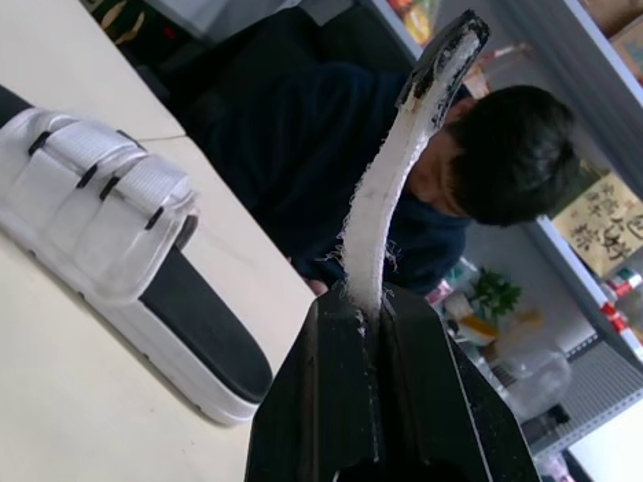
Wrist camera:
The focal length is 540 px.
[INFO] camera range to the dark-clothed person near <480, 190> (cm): 84.7
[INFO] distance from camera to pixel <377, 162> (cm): 7.8
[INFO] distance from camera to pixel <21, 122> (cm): 28.0
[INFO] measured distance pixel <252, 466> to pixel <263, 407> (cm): 0.8
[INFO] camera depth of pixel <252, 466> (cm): 6.0
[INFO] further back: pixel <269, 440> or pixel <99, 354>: pixel <99, 354>
